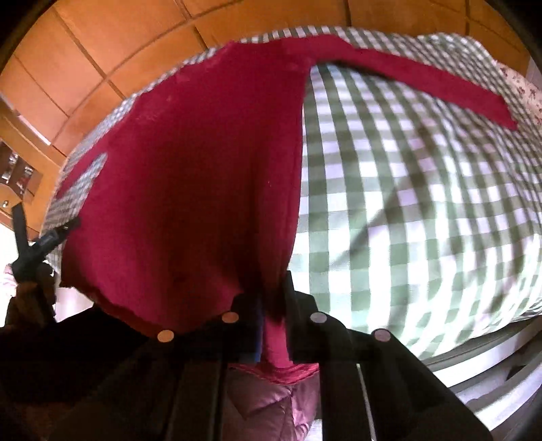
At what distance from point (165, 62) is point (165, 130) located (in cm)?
51.5

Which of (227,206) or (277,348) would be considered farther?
(227,206)

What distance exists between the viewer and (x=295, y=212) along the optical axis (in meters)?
0.144

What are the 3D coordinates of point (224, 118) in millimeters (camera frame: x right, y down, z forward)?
(-50, -117, 198)

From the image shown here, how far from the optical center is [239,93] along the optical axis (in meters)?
0.209

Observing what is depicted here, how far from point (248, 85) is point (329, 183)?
168mm

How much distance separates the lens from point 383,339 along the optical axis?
2.43 inches

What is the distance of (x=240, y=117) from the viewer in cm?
19.2

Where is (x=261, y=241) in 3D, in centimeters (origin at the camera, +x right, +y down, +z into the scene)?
(-0.6, 0.8, 13.6)

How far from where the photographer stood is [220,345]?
63 millimetres

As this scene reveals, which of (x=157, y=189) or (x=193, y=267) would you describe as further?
(x=157, y=189)

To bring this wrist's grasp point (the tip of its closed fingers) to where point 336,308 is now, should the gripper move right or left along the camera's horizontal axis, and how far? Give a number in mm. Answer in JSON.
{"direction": "right", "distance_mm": 40}

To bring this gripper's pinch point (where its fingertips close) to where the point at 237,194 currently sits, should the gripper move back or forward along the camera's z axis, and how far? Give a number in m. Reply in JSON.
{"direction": "forward", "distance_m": 0.031}

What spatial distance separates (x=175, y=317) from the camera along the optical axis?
0.466 feet

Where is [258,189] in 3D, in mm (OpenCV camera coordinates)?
(-9, -29, 152)

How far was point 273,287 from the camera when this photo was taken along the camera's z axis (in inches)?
4.74

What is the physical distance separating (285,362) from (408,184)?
153 millimetres

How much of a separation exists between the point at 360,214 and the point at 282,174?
2.48 inches

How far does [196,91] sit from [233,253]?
0.245 m

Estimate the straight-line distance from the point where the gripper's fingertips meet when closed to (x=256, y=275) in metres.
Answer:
0.013

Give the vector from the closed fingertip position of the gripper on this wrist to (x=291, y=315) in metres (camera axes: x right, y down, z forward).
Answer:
(0.007, -0.002, -0.049)

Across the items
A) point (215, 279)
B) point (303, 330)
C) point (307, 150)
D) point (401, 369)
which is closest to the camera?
point (401, 369)

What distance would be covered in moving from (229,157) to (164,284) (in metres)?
0.122

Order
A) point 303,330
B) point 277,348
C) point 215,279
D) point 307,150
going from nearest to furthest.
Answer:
point 303,330 < point 277,348 < point 215,279 < point 307,150

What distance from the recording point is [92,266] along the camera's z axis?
0.566 ft

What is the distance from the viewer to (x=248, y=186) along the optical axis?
6.24 inches

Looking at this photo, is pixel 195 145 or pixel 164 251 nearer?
pixel 164 251
